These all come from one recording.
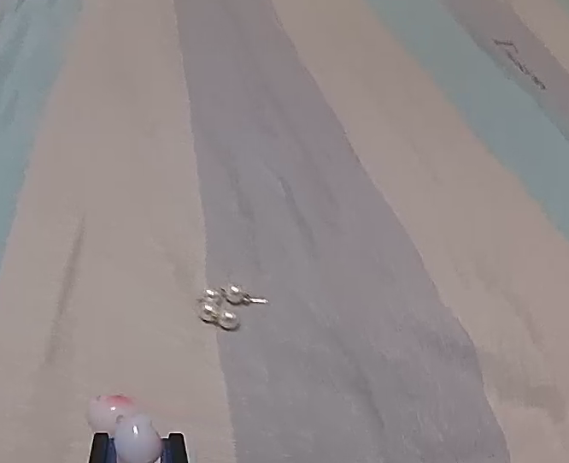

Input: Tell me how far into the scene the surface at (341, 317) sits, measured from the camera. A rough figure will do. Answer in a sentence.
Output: The surface at (341, 317) is at a depth of 305 mm.
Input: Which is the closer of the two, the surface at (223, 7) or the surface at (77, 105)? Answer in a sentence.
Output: Between the surface at (223, 7) and the surface at (77, 105), the one that comes first in depth is the surface at (77, 105).
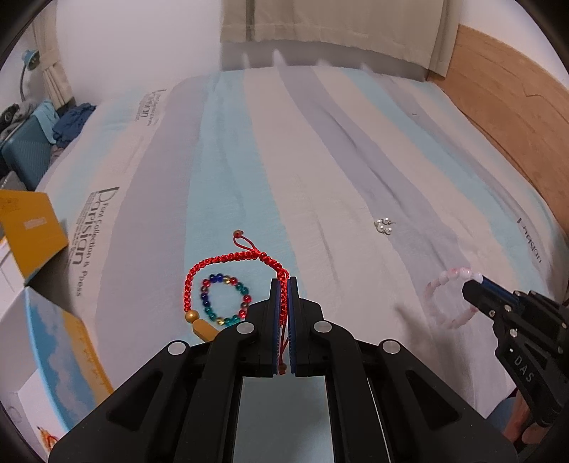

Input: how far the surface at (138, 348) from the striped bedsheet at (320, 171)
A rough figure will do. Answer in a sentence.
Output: Between the surface at (138, 348) and the striped bedsheet at (320, 171), the distance is 406 mm.
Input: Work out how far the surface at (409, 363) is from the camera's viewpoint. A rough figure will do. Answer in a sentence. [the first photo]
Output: The camera sees the surface at (409, 363) at a depth of 283 mm.
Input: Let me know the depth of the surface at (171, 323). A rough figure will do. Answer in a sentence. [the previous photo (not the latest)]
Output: The scene depth at the surface at (171, 323) is 292 mm.
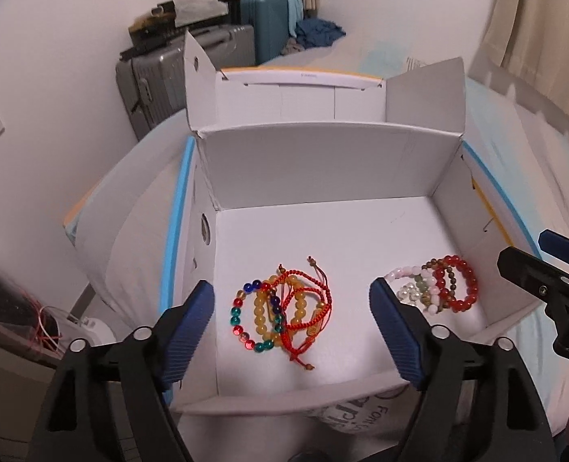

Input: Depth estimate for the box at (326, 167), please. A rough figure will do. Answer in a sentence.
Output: Along the camera's viewing axis, the box at (326, 167) is 283 mm out.
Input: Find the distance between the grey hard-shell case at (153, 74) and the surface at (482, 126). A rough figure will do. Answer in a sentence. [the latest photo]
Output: The straight-line distance between the grey hard-shell case at (153, 74) and the surface at (482, 126) is 973 mm.
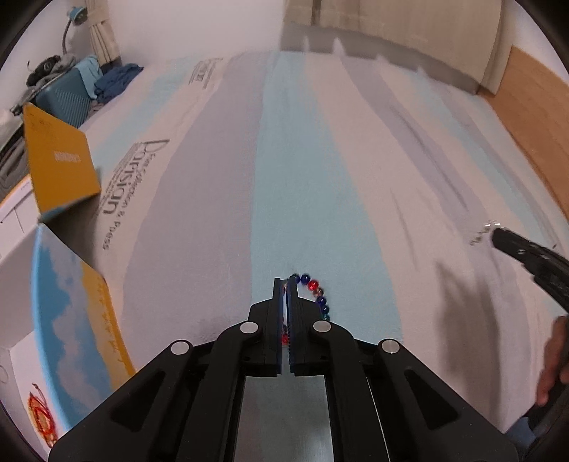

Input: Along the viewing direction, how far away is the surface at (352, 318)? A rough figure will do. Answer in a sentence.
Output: The depth of the surface at (352, 318) is 190 mm.
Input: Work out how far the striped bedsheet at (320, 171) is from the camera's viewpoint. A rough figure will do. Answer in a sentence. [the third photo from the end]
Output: From where the picture was taken, the striped bedsheet at (320, 171) is about 395 mm away.
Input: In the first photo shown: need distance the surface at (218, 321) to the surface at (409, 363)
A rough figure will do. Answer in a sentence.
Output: Between the surface at (218, 321) and the surface at (409, 363), the distance is 112 mm.
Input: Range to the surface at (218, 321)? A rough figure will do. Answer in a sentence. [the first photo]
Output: The distance from the camera to the surface at (218, 321) comes out to 295 mm.
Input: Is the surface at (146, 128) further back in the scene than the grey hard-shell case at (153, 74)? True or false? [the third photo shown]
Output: True.
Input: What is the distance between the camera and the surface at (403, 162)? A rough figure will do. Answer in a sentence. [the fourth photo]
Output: From where the picture was taken, the surface at (403, 162) is about 341 mm away.
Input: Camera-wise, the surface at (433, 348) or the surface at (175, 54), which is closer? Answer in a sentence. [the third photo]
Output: In the comparison between the surface at (433, 348) and the surface at (175, 54), the closer to the camera is the surface at (433, 348).
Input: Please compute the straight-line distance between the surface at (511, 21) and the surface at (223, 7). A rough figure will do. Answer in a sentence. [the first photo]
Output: A straight line from the surface at (511, 21) to the surface at (223, 7) would be 486 mm long.
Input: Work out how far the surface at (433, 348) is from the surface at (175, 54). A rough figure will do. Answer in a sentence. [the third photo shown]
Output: The distance of the surface at (433, 348) from the surface at (175, 54) is about 718 mm.
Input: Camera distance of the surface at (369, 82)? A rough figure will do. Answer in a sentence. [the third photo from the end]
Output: The camera is separated from the surface at (369, 82) by 744 mm.
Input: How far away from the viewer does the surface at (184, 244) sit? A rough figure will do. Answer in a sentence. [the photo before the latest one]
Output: The surface at (184, 244) sits 169 mm from the camera.
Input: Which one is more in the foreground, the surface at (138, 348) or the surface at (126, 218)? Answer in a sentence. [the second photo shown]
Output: From the camera's viewpoint, the closer of the surface at (138, 348) and the surface at (126, 218) is the surface at (138, 348).
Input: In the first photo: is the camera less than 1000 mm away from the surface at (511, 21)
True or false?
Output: True.
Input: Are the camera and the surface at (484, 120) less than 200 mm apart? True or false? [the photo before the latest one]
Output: False.
